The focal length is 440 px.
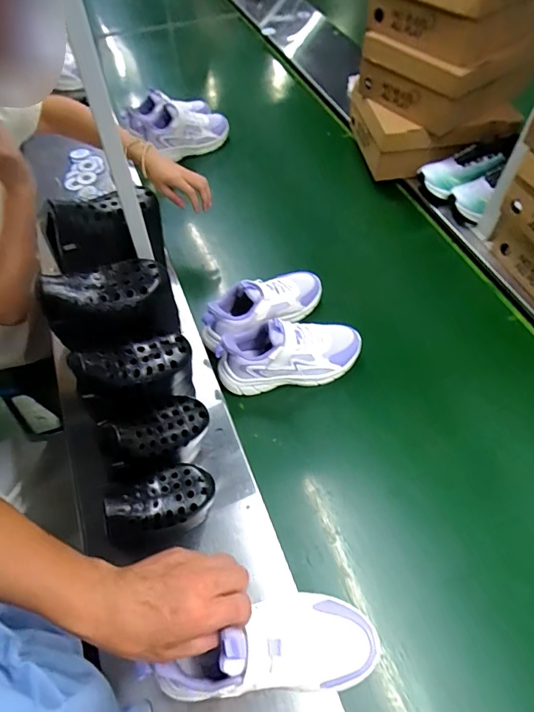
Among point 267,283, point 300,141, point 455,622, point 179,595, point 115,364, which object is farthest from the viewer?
point 300,141

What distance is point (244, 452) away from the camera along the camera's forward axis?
0.652m

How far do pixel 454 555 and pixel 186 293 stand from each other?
0.741 metres

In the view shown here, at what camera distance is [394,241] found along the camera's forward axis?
1.030m

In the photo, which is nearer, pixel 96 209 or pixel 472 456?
pixel 96 209

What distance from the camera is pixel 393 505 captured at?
2.139ft

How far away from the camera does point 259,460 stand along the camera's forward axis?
666mm

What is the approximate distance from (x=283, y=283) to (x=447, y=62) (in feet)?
1.671

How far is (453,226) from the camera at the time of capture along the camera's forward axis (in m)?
0.944

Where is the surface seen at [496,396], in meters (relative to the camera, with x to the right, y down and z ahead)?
(0.392, 0.069, 0.755)

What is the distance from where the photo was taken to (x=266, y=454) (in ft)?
2.198

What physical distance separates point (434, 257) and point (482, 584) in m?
0.674

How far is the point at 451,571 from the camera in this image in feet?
1.950

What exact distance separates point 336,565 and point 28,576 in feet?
1.237

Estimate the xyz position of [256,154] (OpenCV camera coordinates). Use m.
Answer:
(-0.026, -0.488, 1.070)

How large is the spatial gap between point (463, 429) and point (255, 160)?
0.771 m

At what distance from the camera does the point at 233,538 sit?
1.887 feet

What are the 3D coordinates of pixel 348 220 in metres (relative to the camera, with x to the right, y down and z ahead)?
(0.193, -0.322, 1.048)

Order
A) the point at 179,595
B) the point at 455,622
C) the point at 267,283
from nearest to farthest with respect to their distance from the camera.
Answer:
the point at 179,595 < the point at 455,622 < the point at 267,283

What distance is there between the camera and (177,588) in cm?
37.9

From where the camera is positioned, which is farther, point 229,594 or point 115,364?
point 115,364

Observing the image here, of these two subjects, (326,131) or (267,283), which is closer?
(267,283)

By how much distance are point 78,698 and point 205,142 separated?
1.076 m
